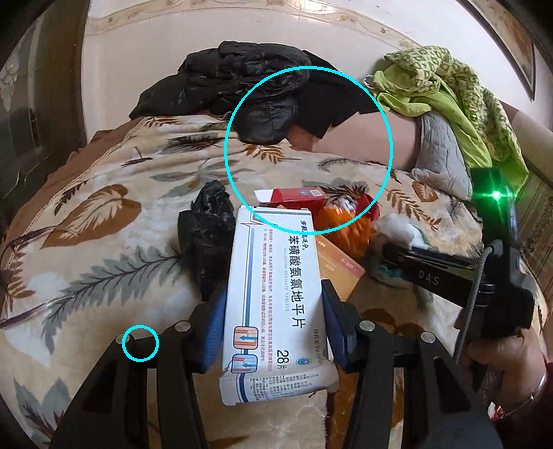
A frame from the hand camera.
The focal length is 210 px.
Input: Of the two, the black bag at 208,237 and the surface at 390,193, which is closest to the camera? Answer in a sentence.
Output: In this photo, of the black bag at 208,237 and the surface at 390,193, the one closer to the camera is the black bag at 208,237.
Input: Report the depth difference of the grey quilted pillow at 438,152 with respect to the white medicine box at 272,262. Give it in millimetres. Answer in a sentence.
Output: From the camera, the grey quilted pillow at 438,152 is more distant than the white medicine box at 272,262 by 390 mm.
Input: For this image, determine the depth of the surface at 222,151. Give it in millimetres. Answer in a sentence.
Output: The distance from the camera to the surface at 222,151 comes out to 410 mm.
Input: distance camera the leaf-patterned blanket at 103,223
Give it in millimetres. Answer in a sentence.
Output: The distance from the camera to the leaf-patterned blanket at 103,223 is 208 mm.
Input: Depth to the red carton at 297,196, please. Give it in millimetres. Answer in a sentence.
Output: The range from the camera to the red carton at 297,196 is 231 mm.
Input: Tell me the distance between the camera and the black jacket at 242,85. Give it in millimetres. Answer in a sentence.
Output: The black jacket at 242,85 lies at roughly 446 mm from the camera.
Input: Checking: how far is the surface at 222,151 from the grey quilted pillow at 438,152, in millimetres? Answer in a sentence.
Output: Measured point to point, the surface at 222,151 and the grey quilted pillow at 438,152 are 659 mm apart.
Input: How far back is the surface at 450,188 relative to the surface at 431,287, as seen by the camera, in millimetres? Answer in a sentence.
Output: Along the optical axis, the surface at 450,188 is offset behind the surface at 431,287 by 383 mm.
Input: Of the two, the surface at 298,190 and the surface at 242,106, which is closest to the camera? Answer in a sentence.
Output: In this photo, of the surface at 298,190 and the surface at 242,106, the one closer to the camera is the surface at 298,190.
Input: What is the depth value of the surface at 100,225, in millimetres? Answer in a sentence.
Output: The surface at 100,225 has a depth from the camera of 205 mm.
